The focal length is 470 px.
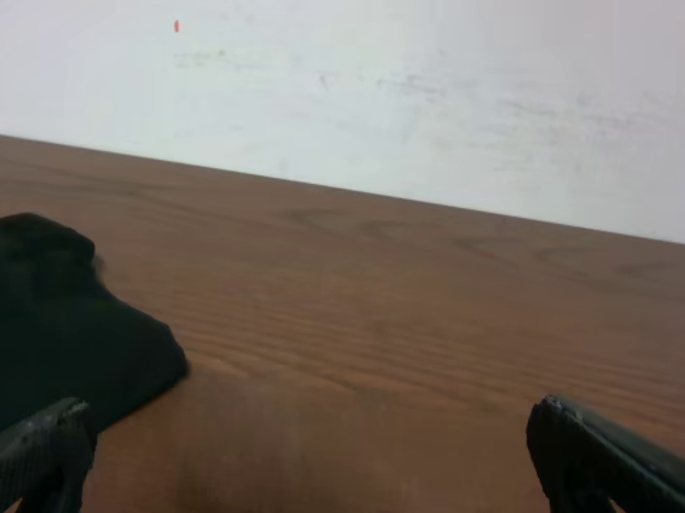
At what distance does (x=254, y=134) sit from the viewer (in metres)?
0.586

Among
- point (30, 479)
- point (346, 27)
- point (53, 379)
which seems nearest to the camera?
point (30, 479)

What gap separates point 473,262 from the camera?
0.509 metres

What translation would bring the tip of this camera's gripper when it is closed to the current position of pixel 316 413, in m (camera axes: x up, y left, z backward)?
(-0.069, 0.011, -0.206)

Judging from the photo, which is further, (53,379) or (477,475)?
(477,475)

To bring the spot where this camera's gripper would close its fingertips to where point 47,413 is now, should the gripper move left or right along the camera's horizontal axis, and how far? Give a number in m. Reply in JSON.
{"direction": "left", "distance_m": 0.045}

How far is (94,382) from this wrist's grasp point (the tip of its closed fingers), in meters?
0.210

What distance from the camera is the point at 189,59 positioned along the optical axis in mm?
539

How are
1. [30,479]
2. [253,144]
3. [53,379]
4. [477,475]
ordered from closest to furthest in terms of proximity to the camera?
[30,479], [53,379], [477,475], [253,144]

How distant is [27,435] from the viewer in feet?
0.231

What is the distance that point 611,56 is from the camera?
0.538 metres

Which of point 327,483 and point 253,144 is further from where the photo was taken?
point 253,144

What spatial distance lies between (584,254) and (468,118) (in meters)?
0.215

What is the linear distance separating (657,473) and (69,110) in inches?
26.59

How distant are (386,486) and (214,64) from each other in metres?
0.487

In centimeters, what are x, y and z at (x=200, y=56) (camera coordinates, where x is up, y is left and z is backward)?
(23.7, 16.8, -53.7)

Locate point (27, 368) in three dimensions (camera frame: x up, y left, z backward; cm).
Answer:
(-6.1, 17.0, -23.8)

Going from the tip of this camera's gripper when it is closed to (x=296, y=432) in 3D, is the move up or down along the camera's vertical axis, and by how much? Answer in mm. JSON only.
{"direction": "down", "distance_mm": 75}

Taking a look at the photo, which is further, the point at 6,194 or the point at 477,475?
the point at 6,194

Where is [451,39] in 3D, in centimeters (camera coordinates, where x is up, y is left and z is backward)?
(24.6, -12.2, -52.9)

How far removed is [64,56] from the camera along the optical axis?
0.536m

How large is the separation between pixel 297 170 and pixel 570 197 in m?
0.361

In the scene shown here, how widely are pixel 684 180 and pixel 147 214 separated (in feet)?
2.158

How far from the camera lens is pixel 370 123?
57.8 cm

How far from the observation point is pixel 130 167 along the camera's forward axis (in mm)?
566

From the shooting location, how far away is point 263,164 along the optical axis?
0.607 metres

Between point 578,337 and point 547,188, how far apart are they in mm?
258
